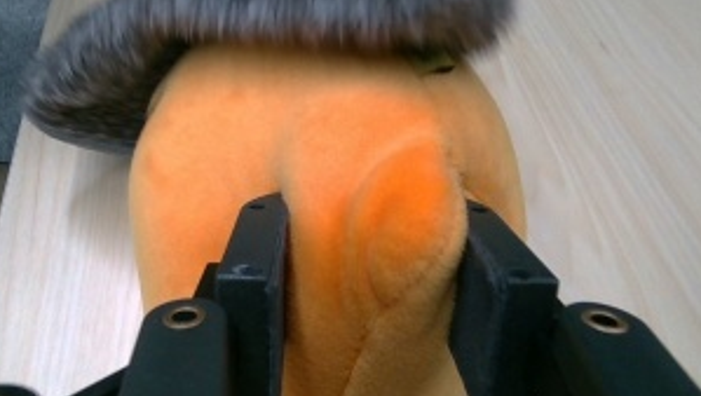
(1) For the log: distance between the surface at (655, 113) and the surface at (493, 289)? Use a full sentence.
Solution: The straight-line distance between the surface at (655, 113) and the surface at (493, 289) is 29.7 centimeters.
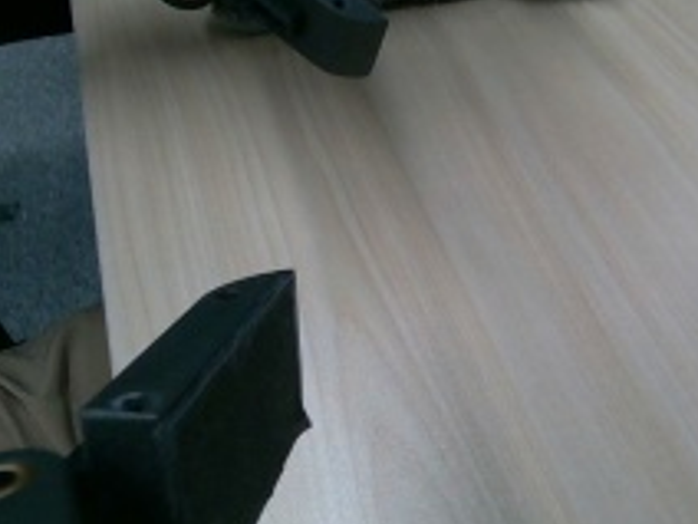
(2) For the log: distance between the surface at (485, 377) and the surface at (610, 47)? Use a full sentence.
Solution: The straight-line distance between the surface at (485, 377) and the surface at (610, 47) is 14.3 centimeters.
